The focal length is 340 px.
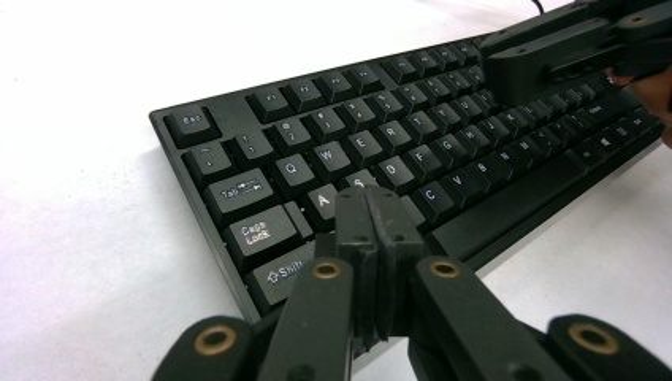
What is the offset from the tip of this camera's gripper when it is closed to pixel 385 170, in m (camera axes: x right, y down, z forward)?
(0.012, -0.015, 0.039)

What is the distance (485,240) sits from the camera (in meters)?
0.150

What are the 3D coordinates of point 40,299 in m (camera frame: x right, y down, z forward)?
(-0.099, 0.037, 0.115)

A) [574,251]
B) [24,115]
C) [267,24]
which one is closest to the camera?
[24,115]

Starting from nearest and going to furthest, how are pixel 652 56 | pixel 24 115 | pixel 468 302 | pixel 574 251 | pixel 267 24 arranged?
pixel 468 302 → pixel 652 56 → pixel 24 115 → pixel 574 251 → pixel 267 24

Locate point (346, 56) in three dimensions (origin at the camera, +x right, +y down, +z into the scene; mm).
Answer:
(8, -89, 228)

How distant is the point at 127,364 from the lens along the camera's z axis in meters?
0.111

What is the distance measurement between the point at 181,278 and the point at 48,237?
0.051 m

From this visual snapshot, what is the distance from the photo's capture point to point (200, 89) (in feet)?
0.600

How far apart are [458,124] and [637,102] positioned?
0.560ft

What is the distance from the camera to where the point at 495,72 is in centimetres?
14.1

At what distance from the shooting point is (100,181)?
0.142 meters

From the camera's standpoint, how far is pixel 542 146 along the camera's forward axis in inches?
7.45

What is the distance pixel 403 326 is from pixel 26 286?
0.127 metres

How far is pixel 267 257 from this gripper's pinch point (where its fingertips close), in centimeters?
4.1

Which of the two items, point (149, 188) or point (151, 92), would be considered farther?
point (151, 92)

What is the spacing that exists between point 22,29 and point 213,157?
0.462 ft

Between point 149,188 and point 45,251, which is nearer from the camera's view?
point 45,251

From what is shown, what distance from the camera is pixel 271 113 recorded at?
0.157m

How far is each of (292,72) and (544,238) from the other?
16.9 centimetres

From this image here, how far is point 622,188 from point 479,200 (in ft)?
0.418

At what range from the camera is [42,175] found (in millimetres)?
138

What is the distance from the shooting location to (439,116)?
0.593 feet

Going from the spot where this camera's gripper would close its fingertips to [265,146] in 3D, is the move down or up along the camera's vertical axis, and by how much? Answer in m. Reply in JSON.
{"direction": "up", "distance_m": 0.025}

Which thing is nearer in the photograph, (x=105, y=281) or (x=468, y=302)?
(x=468, y=302)

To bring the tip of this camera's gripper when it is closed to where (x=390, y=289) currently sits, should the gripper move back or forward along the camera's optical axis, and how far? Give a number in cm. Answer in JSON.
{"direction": "back", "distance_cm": 3.9}

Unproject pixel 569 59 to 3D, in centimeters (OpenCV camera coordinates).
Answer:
(9.2, -5.1, 13.3)
